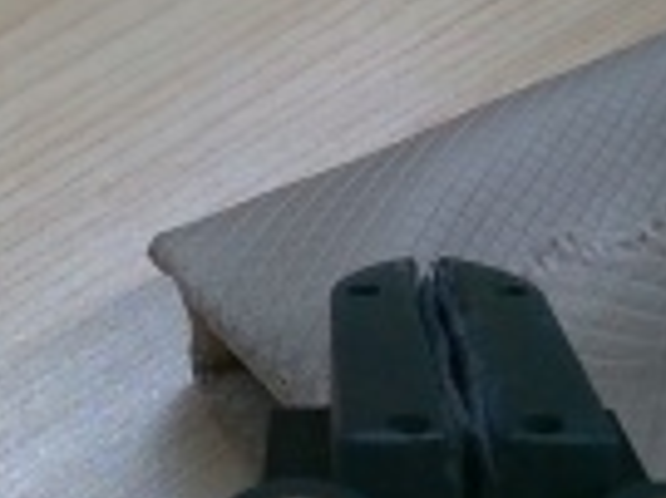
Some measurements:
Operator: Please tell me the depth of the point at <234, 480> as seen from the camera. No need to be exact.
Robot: The camera is 14 cm from the point at <234, 480>.
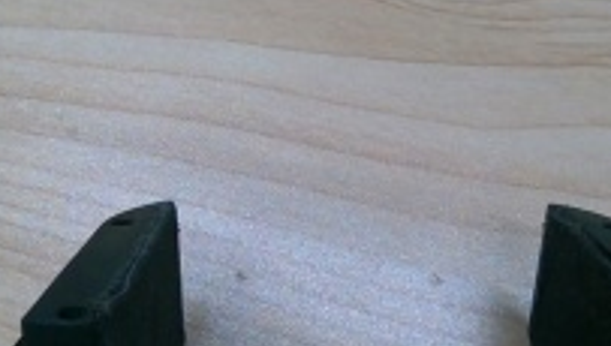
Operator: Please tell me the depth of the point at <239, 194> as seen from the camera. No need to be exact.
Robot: The camera is 12 cm from the point at <239, 194>.
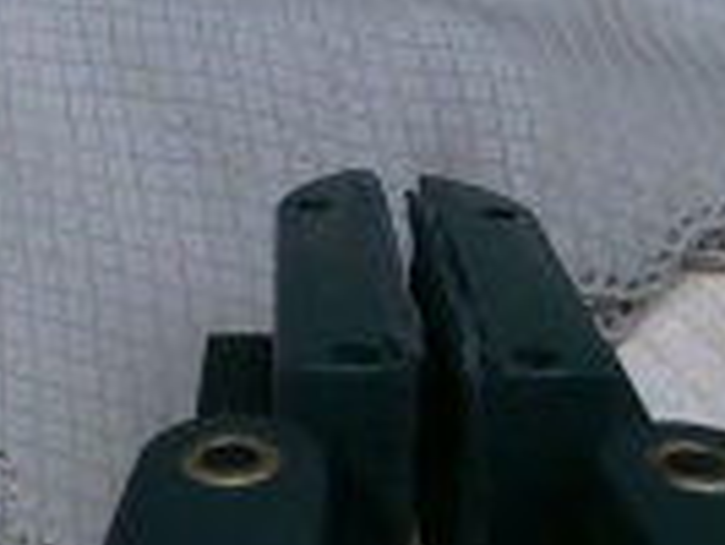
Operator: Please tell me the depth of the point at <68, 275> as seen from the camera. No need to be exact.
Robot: The camera is 12 cm from the point at <68, 275>.
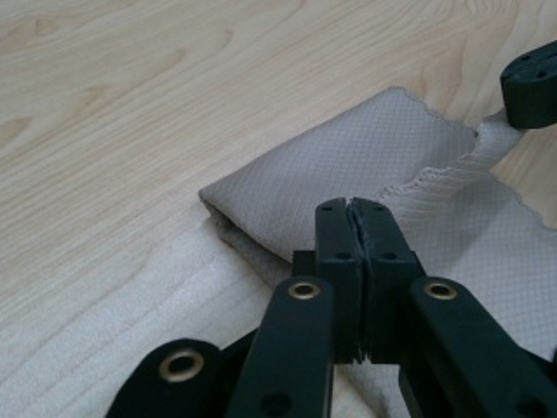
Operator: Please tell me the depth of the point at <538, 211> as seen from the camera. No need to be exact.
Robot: The camera is 17 cm from the point at <538, 211>.
